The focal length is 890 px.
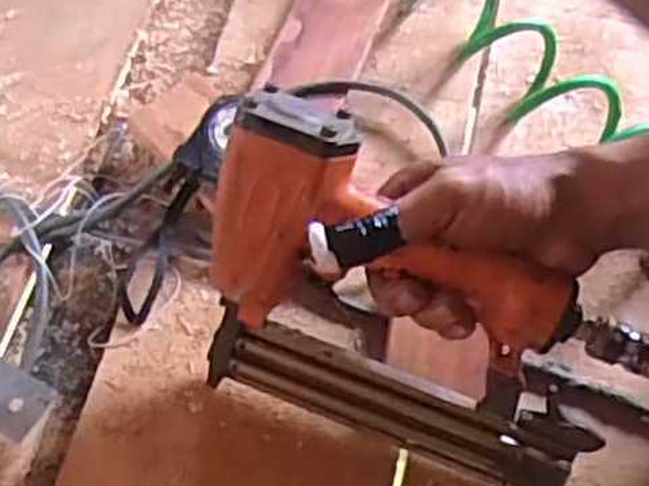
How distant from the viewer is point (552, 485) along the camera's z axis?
0.496m

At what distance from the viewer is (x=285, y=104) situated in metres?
0.453

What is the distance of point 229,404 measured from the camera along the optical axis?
0.530 m

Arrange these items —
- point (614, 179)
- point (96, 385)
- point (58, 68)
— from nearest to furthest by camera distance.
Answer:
point (614, 179)
point (96, 385)
point (58, 68)

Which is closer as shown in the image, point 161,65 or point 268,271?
point 268,271

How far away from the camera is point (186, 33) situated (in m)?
0.675

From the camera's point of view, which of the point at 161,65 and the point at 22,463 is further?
the point at 161,65

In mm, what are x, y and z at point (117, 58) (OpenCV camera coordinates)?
(-152, -135, 654)

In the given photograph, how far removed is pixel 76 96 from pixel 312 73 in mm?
167

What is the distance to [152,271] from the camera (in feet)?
1.843

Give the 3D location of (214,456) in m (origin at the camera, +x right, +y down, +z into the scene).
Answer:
(-0.064, 0.125, 0.515)

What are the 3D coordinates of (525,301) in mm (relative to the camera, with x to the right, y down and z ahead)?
(101, 30, 458)

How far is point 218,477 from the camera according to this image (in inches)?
20.08

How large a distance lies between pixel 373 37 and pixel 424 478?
1.047 ft

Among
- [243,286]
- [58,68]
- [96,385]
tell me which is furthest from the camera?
[58,68]

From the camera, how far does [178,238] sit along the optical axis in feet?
1.884

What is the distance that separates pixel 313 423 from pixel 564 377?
15.4 cm

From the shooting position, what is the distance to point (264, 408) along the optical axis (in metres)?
0.531

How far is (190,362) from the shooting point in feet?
1.776

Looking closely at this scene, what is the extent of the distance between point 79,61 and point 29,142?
0.077 metres

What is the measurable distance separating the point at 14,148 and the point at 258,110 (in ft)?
0.780

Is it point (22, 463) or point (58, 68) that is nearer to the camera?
point (22, 463)

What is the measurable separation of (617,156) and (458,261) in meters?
0.090
